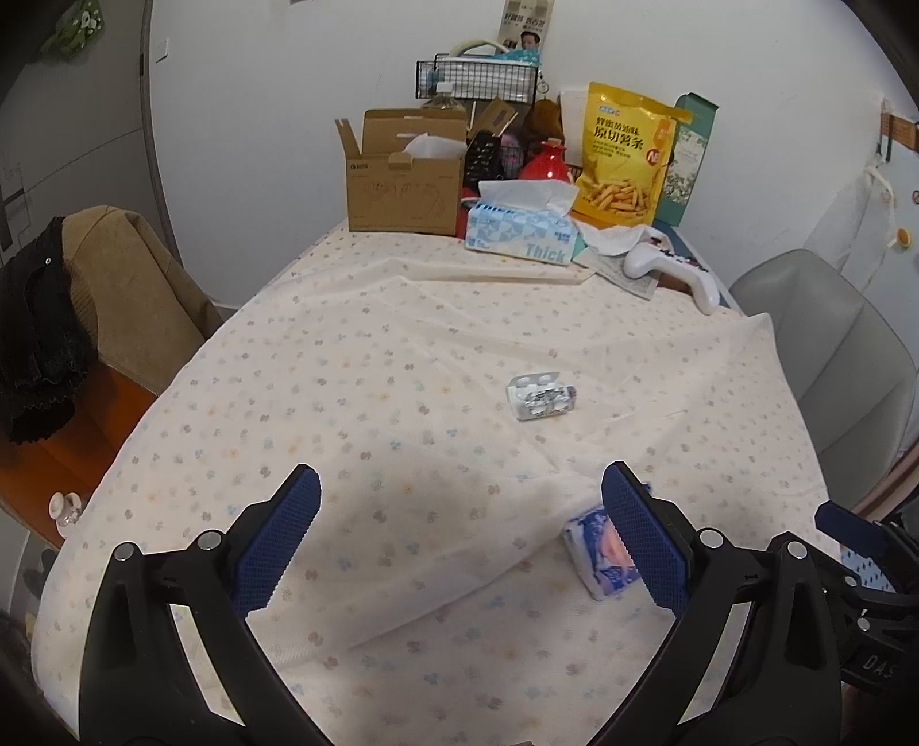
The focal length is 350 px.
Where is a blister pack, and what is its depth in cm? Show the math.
Location: (541, 396)
Edge pixels: (508, 401), (574, 388)
Size in the image = √((574 − 508)² + (401 − 388)²) = 67 px
Real size ≈ 5.1 cm
Depth = focal length × real size ÷ size in the image = 350 × 5.1 ÷ 67 = 26.6 cm
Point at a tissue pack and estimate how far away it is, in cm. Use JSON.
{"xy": [598, 557], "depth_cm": 17.0}
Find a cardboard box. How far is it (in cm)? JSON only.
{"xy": [402, 190], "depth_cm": 43.4}
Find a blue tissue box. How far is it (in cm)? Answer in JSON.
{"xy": [520, 230], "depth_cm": 40.9}
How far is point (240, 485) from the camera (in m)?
0.197
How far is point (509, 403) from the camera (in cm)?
27.1
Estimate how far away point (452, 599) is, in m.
0.164
